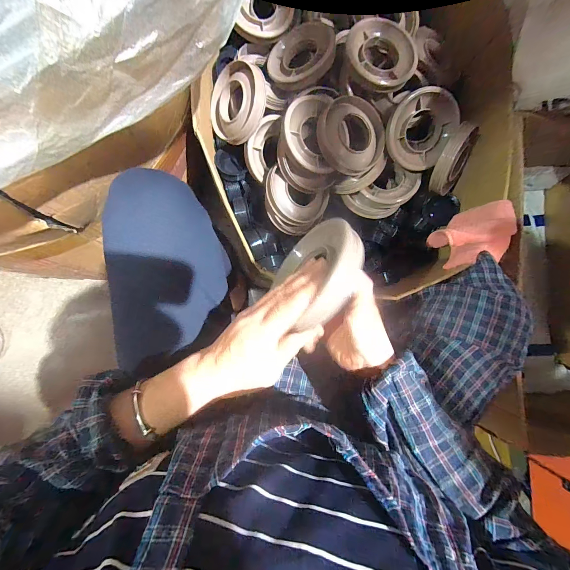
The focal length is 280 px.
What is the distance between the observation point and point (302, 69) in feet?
1.66

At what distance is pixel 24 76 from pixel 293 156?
1.185ft

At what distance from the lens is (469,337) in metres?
0.38

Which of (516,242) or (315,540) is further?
(516,242)

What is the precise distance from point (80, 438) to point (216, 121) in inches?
20.86

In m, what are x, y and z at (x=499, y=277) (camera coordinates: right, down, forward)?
(0.310, -0.011, 0.409)

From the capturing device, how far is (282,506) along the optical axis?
0.612ft

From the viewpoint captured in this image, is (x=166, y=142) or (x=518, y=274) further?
(x=518, y=274)

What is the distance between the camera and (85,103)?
0.21 metres

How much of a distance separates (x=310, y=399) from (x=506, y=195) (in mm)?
472

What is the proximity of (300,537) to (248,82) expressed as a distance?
1.881ft

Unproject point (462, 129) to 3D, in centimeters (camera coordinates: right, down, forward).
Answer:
(30.8, -26.9, 49.0)

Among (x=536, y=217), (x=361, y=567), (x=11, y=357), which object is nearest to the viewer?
(x=361, y=567)

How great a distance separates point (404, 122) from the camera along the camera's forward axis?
19.49 inches

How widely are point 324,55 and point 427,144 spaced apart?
24.2 cm

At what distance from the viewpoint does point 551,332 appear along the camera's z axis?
844mm

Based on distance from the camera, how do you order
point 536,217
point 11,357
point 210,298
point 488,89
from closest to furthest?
point 210,298, point 488,89, point 11,357, point 536,217

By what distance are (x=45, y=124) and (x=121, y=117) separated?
62mm

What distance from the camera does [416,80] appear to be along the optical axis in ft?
1.69

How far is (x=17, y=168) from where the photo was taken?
0.21 metres

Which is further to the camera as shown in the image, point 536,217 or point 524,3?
point 536,217

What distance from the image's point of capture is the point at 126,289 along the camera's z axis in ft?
1.07

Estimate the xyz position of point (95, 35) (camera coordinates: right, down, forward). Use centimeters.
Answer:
(-11.8, -15.6, 17.7)
